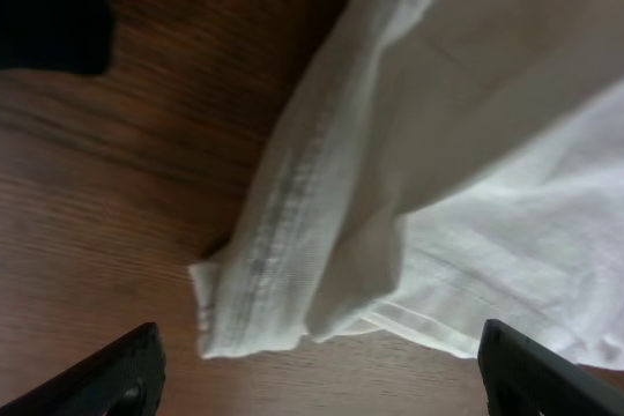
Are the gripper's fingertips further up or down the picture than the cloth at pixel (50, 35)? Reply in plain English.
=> The gripper's fingertips are further down in the picture.
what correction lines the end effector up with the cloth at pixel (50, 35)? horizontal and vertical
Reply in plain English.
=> Translate 6.5 centimeters left and 7.0 centimeters up.
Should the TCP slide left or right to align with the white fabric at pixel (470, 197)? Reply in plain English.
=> Easy: right.
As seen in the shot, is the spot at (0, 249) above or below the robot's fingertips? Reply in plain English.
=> In the shot, the spot at (0, 249) is above the robot's fingertips.
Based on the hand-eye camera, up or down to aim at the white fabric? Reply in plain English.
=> In the picture, up.
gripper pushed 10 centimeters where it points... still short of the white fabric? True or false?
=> False
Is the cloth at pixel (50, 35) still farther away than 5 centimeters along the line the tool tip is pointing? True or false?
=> False
